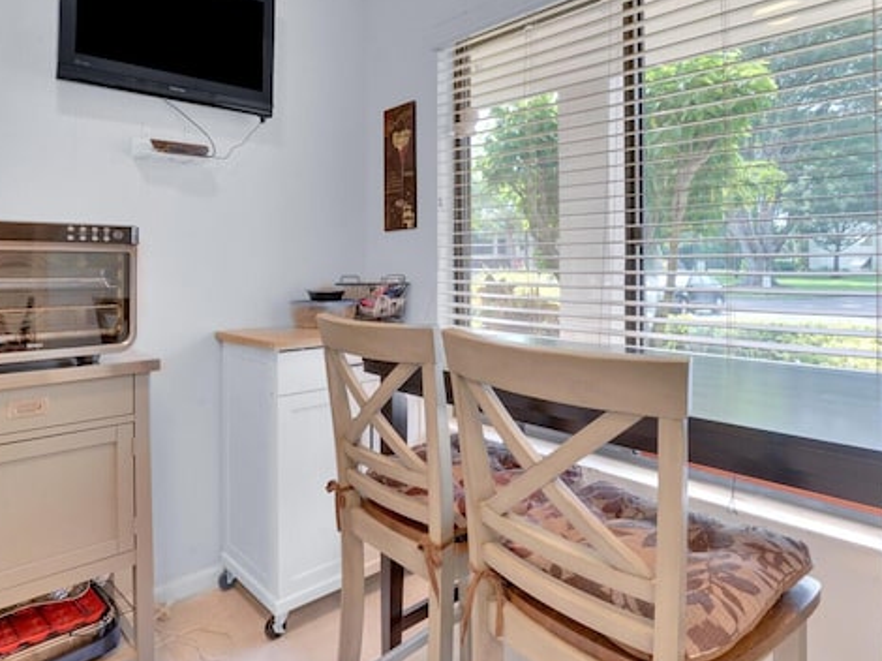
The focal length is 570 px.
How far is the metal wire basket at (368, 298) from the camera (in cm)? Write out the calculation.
Endpoints: (335, 283), (409, 283)
Physical span ≈ 31.2 cm
Apparent span = 409 - 335 = 74 px
Distance from the camera = focal length * physical span / apparent span = 570 * 31.2 / 74 = 240.3 cm
